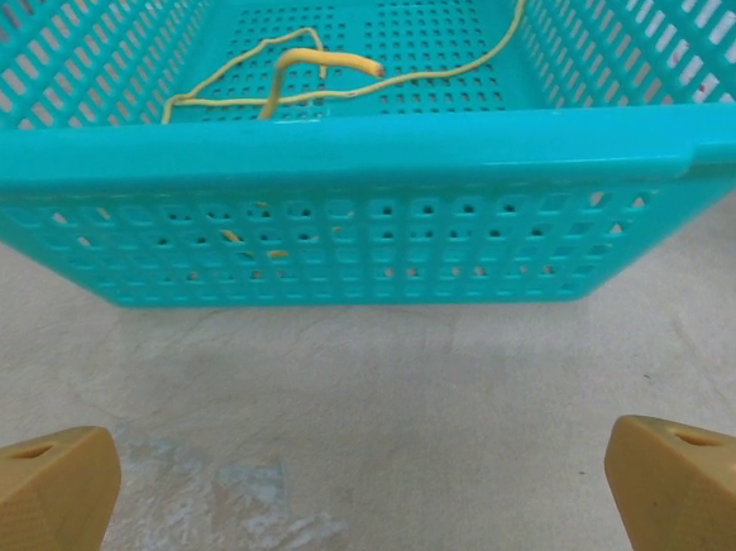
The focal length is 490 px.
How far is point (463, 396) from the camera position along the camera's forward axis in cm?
17.0

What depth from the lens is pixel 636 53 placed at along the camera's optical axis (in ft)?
0.61

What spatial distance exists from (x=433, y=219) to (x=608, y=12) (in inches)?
5.81

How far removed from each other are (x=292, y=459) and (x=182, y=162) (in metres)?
0.11

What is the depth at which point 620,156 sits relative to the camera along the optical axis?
87 millimetres

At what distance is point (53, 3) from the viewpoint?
0.632ft

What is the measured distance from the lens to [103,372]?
180 millimetres

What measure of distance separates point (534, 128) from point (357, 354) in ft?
0.37

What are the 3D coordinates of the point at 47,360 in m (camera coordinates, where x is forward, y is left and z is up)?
(0.184, 0.122, -0.033)

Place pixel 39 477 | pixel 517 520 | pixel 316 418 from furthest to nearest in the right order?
1. pixel 316 418
2. pixel 517 520
3. pixel 39 477

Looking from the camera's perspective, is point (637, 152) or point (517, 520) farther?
point (517, 520)

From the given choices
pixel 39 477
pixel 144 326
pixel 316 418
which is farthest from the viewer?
pixel 144 326

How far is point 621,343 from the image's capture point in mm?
180

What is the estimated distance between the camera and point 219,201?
115 mm

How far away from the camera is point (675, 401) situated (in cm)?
16.6

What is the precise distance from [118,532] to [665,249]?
224 mm

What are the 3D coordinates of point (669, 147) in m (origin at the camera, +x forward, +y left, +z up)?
(0.087, -0.053, 0.023)

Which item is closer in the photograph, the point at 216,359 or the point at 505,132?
the point at 505,132

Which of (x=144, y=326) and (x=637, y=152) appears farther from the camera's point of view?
(x=144, y=326)

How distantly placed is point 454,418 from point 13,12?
0.21m

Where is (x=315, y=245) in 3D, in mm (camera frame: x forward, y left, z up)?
(139, 15, 8)

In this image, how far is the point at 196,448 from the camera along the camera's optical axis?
0.531 feet
